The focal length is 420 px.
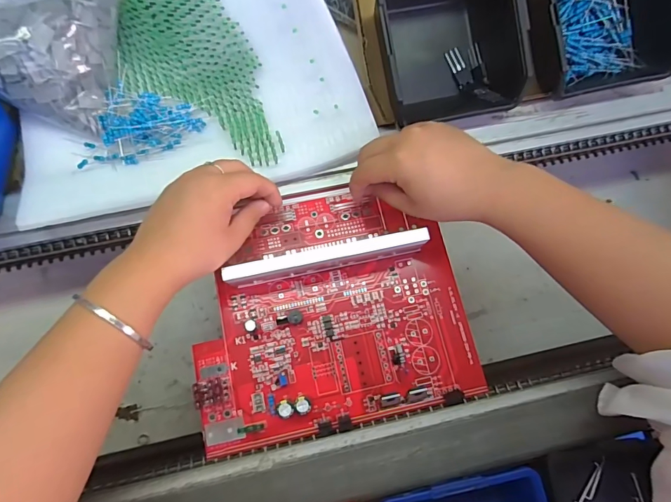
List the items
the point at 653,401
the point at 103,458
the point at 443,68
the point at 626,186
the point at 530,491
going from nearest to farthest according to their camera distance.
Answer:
the point at 653,401 → the point at 530,491 → the point at 103,458 → the point at 443,68 → the point at 626,186

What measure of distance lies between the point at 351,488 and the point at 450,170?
0.780ft

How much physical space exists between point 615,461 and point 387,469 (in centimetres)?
22.5

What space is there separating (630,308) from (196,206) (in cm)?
29.5

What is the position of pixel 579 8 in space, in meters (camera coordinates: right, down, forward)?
(0.235, -0.234, 0.404)

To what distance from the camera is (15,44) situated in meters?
0.32

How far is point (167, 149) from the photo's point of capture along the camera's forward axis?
0.37 m

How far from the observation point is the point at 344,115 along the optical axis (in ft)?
1.18

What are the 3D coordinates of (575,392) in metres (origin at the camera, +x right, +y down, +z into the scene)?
(0.189, 0.112, 0.330)

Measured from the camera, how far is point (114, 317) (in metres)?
0.26

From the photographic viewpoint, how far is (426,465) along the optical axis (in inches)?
12.13

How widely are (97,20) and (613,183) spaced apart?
580 mm

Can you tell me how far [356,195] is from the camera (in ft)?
1.15

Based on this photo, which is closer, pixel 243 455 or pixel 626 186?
pixel 243 455

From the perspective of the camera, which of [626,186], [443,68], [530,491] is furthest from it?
[626,186]

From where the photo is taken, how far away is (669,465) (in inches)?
10.47

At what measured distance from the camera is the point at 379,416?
33.0cm

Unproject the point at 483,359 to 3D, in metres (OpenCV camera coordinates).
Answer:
(0.160, 0.117, 0.452)

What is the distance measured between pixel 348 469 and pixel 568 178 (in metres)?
0.45

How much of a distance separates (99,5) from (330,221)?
0.885ft

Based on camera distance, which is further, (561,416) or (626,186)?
(626,186)

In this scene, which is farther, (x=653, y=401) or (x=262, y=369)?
(x=262, y=369)

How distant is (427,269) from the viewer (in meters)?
0.36
